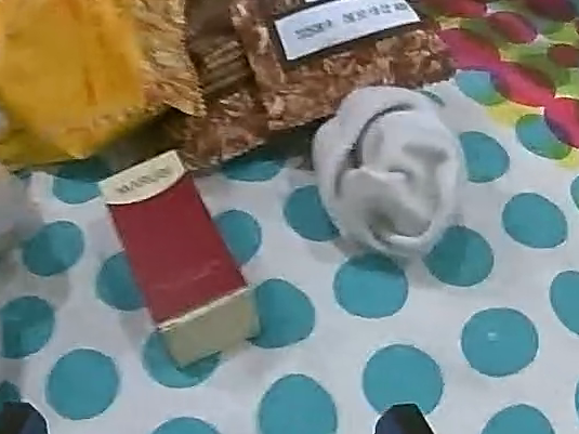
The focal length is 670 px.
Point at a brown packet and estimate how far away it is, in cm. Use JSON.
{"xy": [319, 30], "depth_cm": 21.6}
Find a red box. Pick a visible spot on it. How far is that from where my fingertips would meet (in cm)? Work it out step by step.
Where the fingertips would meet: pixel (215, 429), depth ≈ 12.9 cm
Red box: pixel (184, 268), depth ≈ 19.0 cm
Forward = object depth - fingertip depth = 19.0 - 12.9 = 6.1 cm
Right of the fingertips ≈ -0.8 cm
Down from the fingertips ≈ -3.0 cm
Total distance = sqrt(forward^2 + right^2 + down^2) = sqrt(6.1^2 + (-0.8)^2 + (-3.0)^2) = 6.8 cm
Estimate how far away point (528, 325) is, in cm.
19.1
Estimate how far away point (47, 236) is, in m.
0.24
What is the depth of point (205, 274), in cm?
18.7
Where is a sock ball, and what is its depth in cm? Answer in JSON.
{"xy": [390, 171], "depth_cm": 18.4}
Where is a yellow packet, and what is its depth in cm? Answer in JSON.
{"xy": [92, 63], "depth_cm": 22.9}
